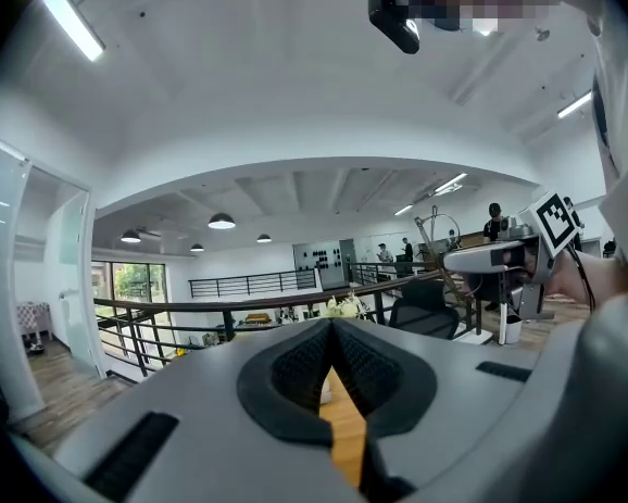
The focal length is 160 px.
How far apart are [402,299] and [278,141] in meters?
2.02

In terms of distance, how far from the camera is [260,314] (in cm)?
810.0

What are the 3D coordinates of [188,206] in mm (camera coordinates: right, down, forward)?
(-5052, -1706, 5595)

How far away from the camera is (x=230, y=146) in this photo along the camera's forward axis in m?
1.56

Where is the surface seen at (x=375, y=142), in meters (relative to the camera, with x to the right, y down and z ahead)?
(0.721, -1.293, 1.635)

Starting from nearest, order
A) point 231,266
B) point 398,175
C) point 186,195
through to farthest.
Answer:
point 186,195, point 398,175, point 231,266

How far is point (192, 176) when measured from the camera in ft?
5.07

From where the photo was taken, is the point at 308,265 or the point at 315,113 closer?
the point at 315,113

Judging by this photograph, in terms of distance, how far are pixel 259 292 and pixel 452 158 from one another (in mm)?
9346

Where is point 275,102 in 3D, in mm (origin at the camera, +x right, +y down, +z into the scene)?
(-527, -1900, 1620)

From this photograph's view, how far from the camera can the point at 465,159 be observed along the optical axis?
1.70 m

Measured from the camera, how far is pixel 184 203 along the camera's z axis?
526.9 centimetres

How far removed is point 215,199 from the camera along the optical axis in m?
5.56

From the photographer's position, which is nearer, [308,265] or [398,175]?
[398,175]

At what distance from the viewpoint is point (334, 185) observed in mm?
6046

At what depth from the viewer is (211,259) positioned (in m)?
8.62

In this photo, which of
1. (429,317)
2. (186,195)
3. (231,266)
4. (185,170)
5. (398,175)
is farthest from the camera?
(231,266)

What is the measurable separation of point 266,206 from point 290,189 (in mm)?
1815

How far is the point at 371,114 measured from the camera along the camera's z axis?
165.7cm

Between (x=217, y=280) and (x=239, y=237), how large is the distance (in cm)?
286.6

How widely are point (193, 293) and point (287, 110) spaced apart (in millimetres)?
10718

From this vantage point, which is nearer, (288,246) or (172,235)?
(172,235)

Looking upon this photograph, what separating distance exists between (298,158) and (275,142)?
0.34m
